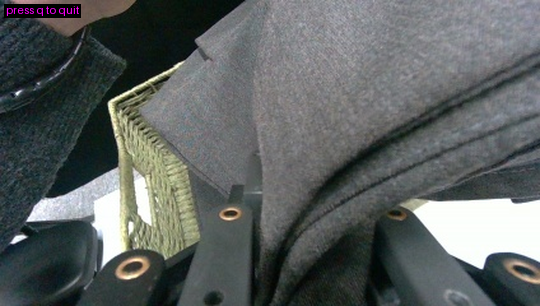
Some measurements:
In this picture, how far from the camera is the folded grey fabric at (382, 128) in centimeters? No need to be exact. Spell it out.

five centimetres

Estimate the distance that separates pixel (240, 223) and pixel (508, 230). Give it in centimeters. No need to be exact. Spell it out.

thirty centimetres

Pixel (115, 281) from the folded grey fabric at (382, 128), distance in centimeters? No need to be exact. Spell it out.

six centimetres

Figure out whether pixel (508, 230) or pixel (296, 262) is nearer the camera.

pixel (296, 262)

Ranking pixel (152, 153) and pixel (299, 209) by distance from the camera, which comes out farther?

pixel (152, 153)

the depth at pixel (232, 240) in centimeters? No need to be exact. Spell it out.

six centimetres

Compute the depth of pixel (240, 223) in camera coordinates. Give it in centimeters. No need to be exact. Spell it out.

seven centimetres

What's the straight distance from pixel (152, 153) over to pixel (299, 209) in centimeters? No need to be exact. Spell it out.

thirty-five centimetres

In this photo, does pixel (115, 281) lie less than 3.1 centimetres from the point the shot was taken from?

nope

